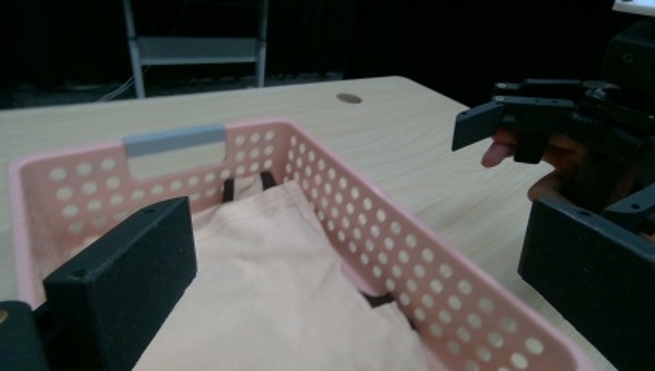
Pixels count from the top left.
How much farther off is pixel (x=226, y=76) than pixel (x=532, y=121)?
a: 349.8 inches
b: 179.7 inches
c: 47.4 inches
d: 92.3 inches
d

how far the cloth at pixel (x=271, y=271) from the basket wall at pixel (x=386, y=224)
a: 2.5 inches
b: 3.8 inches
b

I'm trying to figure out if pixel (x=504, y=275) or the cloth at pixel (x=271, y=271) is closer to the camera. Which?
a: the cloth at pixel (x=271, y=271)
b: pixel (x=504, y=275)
a

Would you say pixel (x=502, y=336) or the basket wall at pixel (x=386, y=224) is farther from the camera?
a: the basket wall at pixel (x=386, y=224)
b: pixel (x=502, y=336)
a

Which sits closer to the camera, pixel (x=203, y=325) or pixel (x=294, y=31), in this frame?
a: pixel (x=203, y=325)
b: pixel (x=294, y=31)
a

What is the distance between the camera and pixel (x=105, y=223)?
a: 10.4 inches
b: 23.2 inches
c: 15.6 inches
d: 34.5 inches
a

